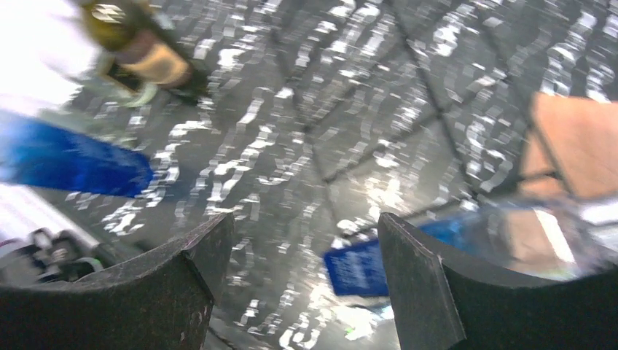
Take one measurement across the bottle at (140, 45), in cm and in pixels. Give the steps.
True span: about 7.3 cm
Edge pixels: (120, 66), (160, 26)
Span in pixels = sqrt((160 - 120)^2 + (66 - 26)^2) = 57 px
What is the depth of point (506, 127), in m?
0.438
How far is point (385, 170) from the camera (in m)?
0.460
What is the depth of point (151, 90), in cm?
55.0
